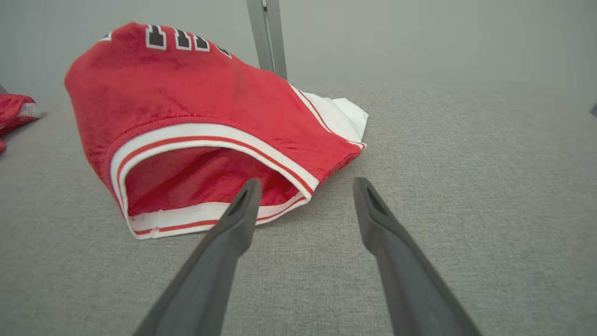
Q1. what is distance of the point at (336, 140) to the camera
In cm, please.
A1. It's 20.1 centimetres away.

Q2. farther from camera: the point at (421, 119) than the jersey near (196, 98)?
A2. Yes

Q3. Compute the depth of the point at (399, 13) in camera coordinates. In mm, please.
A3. 530 millimetres or so.

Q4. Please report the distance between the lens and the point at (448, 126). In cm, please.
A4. Its depth is about 26.7 centimetres.

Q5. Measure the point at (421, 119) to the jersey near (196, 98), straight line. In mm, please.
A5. approx 253 millimetres

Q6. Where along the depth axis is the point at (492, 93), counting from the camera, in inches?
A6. Its depth is about 12.9 inches.

